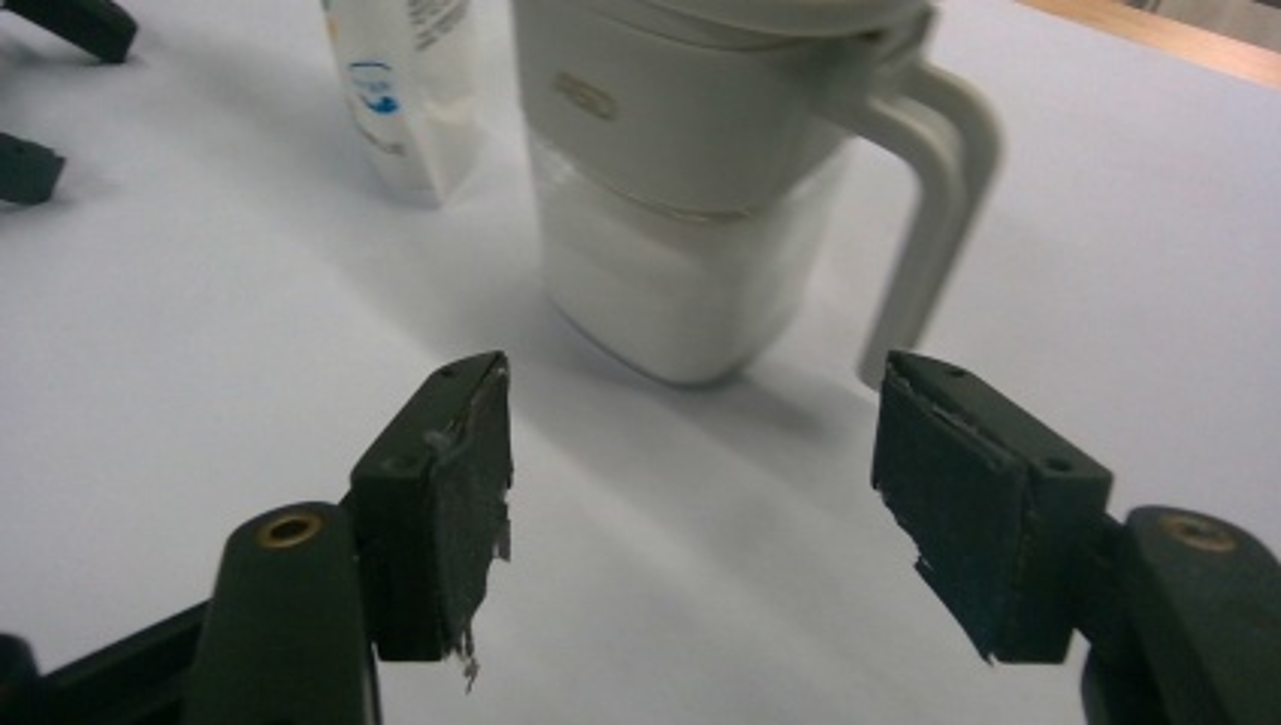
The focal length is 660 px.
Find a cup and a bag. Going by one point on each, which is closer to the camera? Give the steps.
Cup: at (711, 182), depth ≈ 13.5 cm
Bag: at (400, 92), depth ≈ 20.6 cm
Depths: 13.5 < 20.6
Answer: cup
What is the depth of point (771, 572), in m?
0.16
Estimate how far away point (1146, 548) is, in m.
0.06
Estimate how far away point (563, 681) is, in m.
0.15
